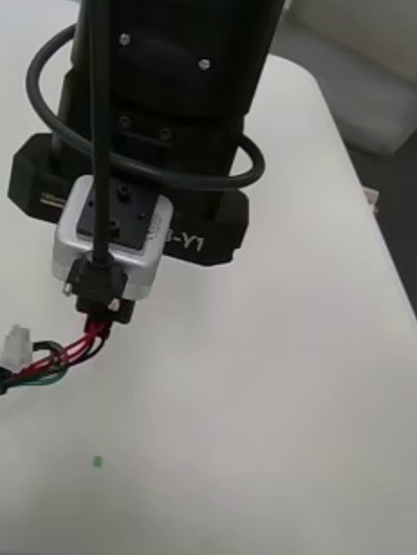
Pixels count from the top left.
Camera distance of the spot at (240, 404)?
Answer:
0.496 meters
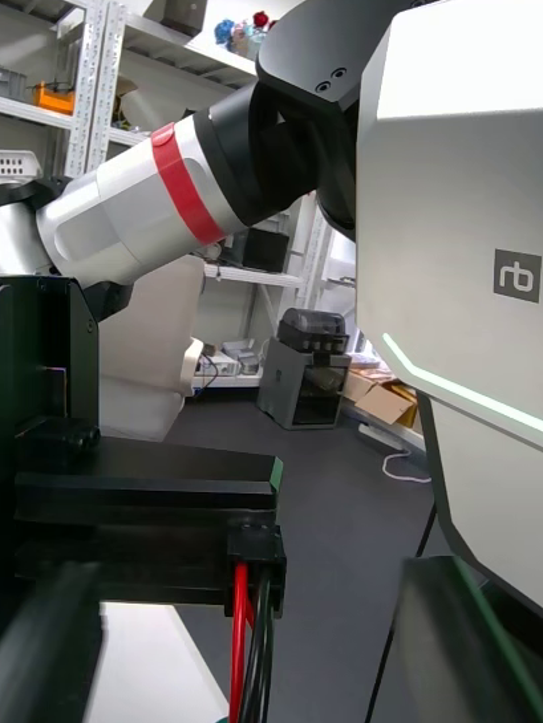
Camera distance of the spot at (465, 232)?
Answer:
0.186 meters
